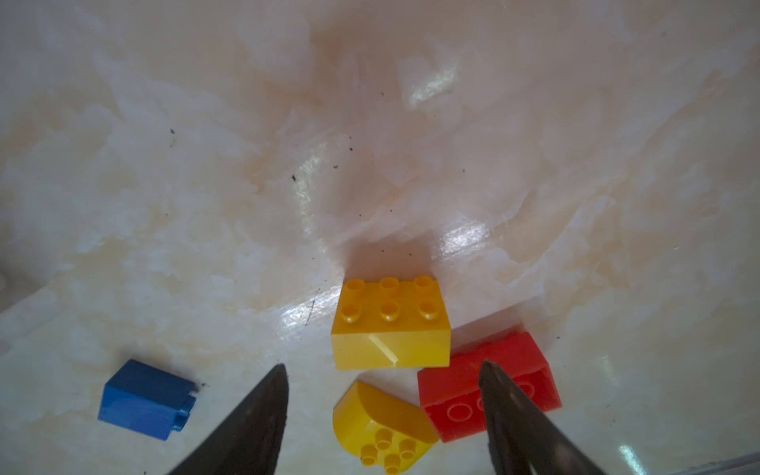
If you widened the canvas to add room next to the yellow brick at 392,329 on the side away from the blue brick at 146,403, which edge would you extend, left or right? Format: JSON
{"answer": "right"}
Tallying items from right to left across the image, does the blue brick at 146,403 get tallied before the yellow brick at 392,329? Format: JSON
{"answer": "no"}
